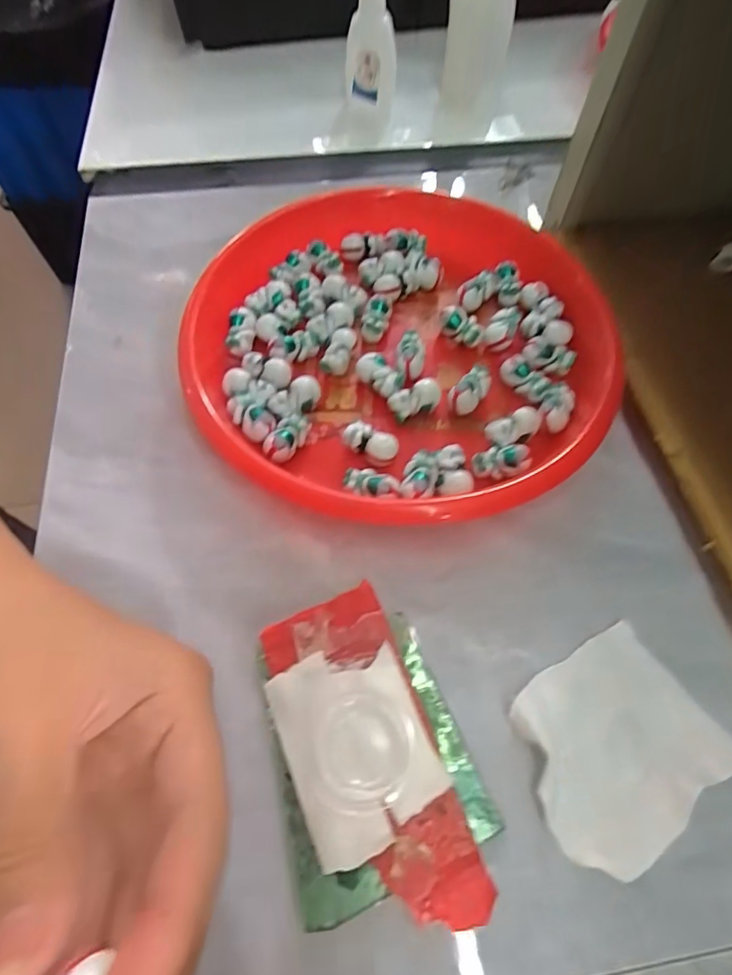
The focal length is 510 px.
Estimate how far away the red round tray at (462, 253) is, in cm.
24.3
